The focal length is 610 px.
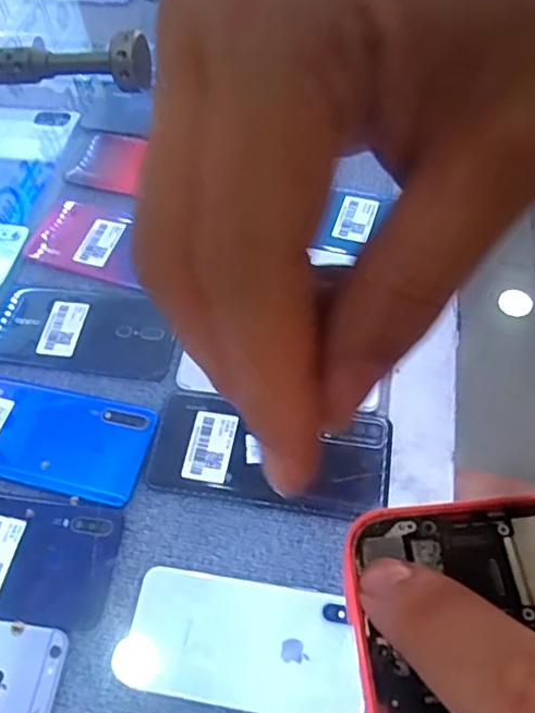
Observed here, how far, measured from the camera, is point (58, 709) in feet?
1.155

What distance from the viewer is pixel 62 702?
354mm

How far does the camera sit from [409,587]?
0.100 m

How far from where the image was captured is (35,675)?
0.357 metres

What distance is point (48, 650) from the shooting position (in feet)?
1.194

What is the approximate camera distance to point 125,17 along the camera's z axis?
74.1cm

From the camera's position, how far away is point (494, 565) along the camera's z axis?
0.116m

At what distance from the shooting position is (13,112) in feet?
2.083

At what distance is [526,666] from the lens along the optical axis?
3.12 inches
